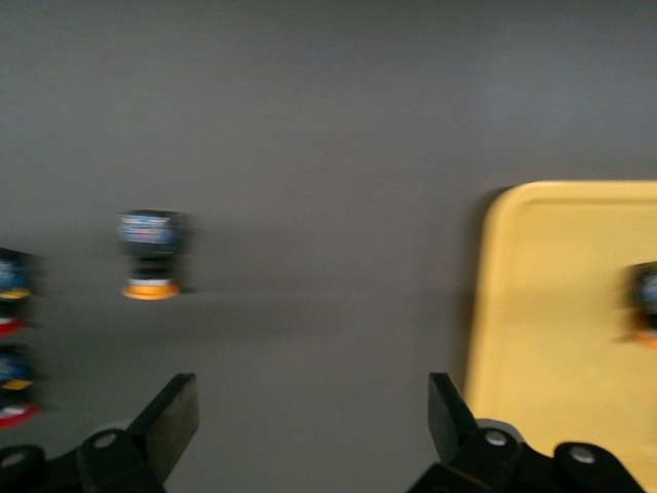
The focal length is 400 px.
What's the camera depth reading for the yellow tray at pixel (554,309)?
around 38.5 cm
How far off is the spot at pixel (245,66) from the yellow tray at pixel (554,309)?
around 36.4 cm
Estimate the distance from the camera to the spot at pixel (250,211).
around 36.7 cm
